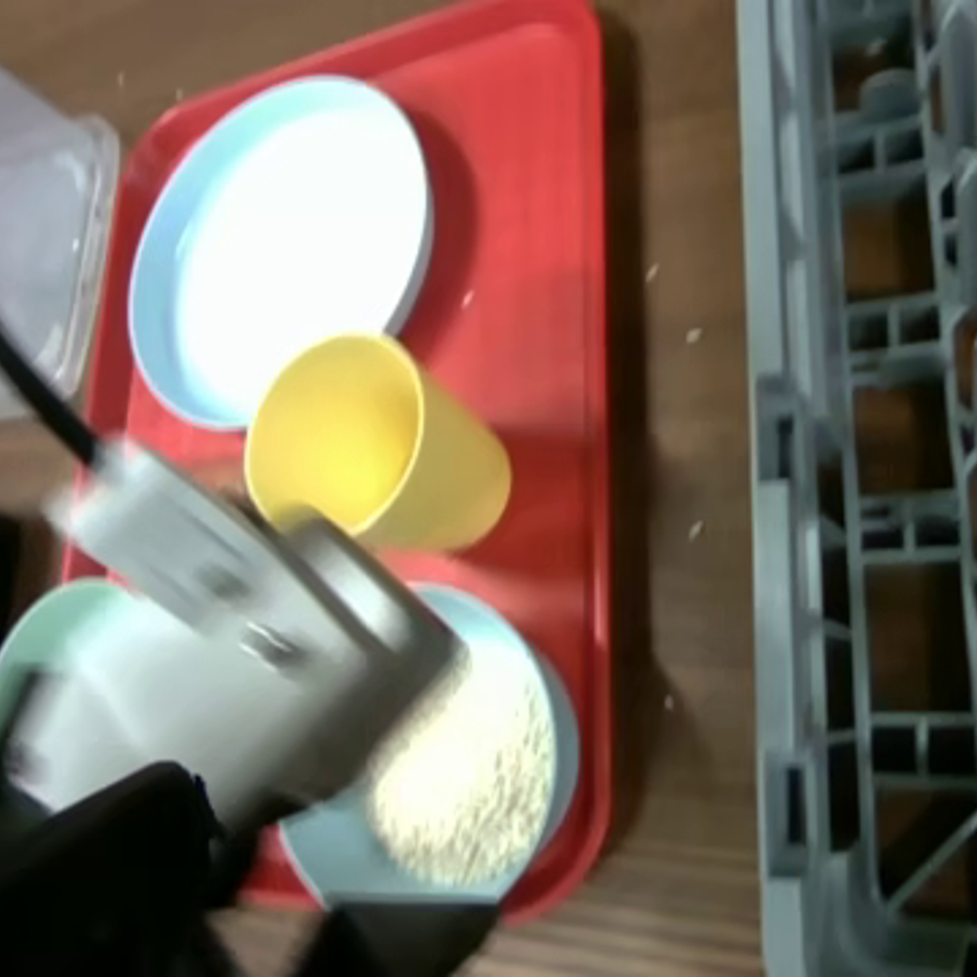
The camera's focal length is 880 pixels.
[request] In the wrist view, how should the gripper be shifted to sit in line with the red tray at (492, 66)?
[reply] Move 0.064 m left and 0.080 m up.
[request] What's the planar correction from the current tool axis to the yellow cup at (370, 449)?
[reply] It's 0.099 m left and 0.060 m down.
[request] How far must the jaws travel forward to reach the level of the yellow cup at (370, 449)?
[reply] 0.250 m along the approach axis.
